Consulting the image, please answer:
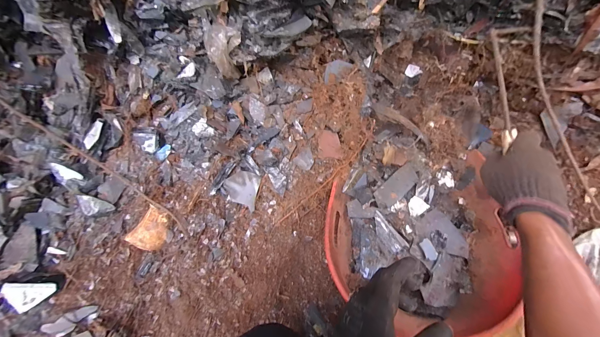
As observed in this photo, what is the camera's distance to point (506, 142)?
0.412m

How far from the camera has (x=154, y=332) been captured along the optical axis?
60.7 centimetres

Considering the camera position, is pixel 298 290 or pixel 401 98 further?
pixel 401 98

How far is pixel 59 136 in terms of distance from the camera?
66.2 centimetres

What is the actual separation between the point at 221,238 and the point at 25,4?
56.1 cm

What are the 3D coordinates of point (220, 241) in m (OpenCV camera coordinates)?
(-0.184, 0.170, 0.608)

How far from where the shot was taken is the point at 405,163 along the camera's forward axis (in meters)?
0.612

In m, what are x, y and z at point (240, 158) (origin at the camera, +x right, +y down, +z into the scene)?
(-0.141, -0.025, 0.622)

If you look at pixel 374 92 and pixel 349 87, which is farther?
pixel 374 92

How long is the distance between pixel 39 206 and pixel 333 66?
2.614ft

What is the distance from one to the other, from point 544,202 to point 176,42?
0.780 metres

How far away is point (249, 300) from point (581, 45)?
873 millimetres

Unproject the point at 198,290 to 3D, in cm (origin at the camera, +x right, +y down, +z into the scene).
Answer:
(-22.4, 27.1, 58.0)

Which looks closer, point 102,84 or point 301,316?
point 301,316

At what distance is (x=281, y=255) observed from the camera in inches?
24.39

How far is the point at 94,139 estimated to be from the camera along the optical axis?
2.239ft

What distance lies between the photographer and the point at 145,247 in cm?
59.3

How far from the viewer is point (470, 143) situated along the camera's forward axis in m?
0.668

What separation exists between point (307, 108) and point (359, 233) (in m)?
0.323

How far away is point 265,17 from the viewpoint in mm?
542

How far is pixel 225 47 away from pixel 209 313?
58.4 centimetres
